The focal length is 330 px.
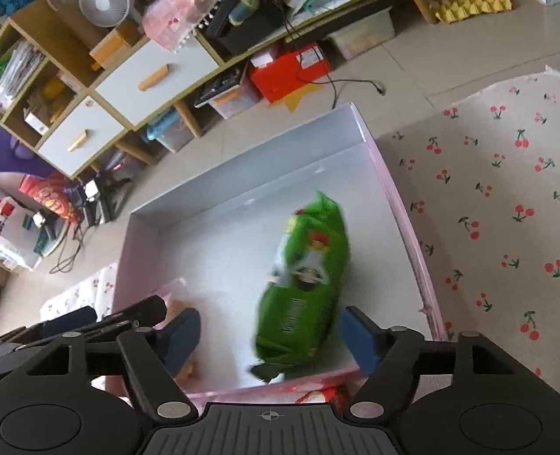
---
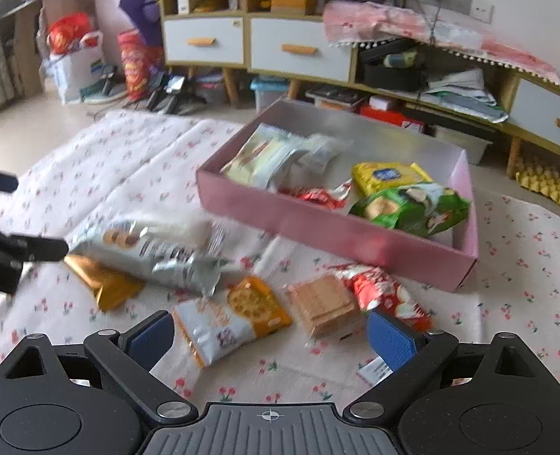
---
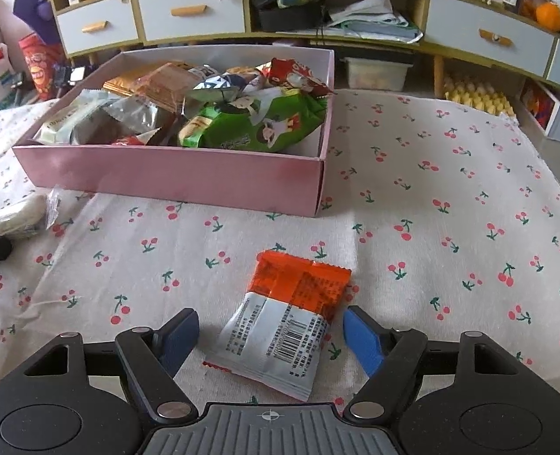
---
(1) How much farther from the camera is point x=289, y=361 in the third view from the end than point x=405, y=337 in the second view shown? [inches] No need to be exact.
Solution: 3
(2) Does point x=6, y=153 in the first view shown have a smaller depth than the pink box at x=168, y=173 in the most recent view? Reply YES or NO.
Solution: NO
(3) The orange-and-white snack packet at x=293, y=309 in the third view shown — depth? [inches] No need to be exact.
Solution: 6
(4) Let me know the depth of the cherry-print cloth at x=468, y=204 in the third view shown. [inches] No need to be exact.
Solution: 8
